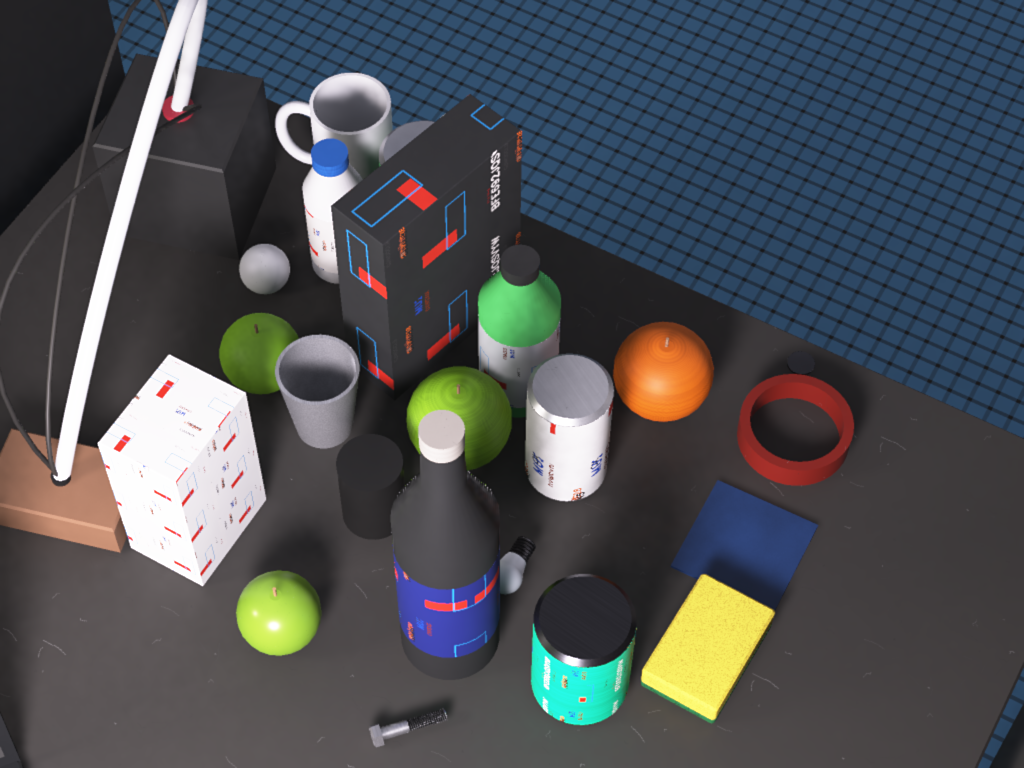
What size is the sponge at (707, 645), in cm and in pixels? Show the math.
Physical span: about 10.1 cm
Opposite edges: (674, 703), (739, 592)
Span in pixels = sqrt((739 - 674)^2 + (703 - 592)^2) = 129 px
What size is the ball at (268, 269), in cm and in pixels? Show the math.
Physical span: about 4.2 cm
Opposite edges: (239, 269), (289, 269)
Span in pixels = 289 - 239 = 50 px
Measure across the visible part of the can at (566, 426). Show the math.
Physical span: about 6.4 cm
Opposite edges: (526, 425), (609, 429)
Span in pixels = sqrt((609 - 526)^2 + (429 - 425)^2) = 83 px
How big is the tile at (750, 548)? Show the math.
Physical span: about 8.7 cm
Opposite edges: (694, 523), (795, 569)
Span in pixels = sqrt((795 - 694)^2 + (569 - 523)^2) = 111 px
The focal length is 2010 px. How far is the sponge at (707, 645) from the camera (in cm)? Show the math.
Depth = focal length * physical span / span in pixels = 2010 * 10.1 / 129 = 157.4 cm
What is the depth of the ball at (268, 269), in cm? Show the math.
Depth = focal length * physical span / span in pixels = 2010 * 4.2 / 50 = 168.8 cm
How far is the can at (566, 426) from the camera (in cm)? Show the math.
Depth = focal length * physical span / span in pixels = 2010 * 6.4 / 83 = 155.0 cm
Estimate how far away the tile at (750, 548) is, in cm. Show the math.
Depth = focal length * physical span / span in pixels = 2010 * 8.7 / 111 = 157.5 cm
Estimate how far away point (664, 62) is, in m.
3.060
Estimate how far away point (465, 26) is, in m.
3.098
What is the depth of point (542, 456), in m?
1.561
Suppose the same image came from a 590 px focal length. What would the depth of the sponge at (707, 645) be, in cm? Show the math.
Depth = focal length * physical span / span in pixels = 590 * 10.1 / 129 = 46.2 cm
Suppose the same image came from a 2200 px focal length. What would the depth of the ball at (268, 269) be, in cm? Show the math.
Depth = focal length * physical span / span in pixels = 2200 * 4.2 / 50 = 184.8 cm
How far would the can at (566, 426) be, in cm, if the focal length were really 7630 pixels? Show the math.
Depth = focal length * physical span / span in pixels = 7630 * 6.4 / 83 = 588.3 cm
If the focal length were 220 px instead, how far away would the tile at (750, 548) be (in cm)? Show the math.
Depth = focal length * physical span / span in pixels = 220 * 8.7 / 111 = 17.2 cm
